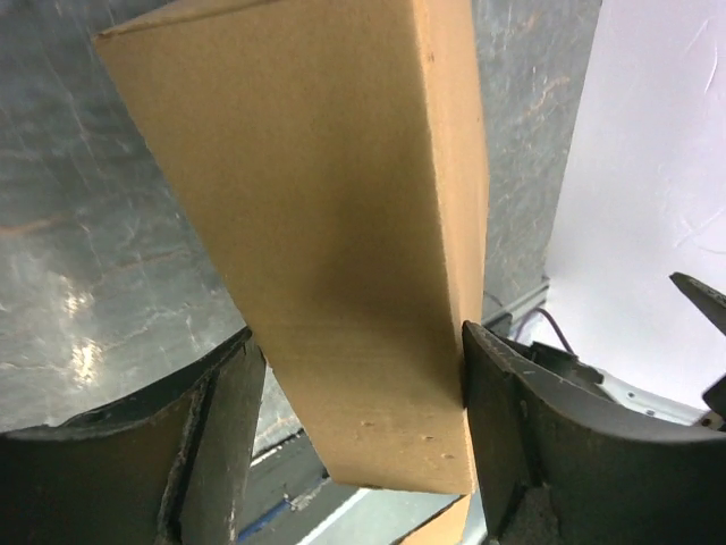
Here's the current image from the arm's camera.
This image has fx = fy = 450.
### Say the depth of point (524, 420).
About 8.6 cm from the camera.

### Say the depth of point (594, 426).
About 6.7 cm from the camera.

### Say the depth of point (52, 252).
About 18.6 cm from the camera.

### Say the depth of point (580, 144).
About 75.2 cm from the camera.

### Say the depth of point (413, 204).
About 9.2 cm from the camera.

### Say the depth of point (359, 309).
About 11.5 cm from the camera.

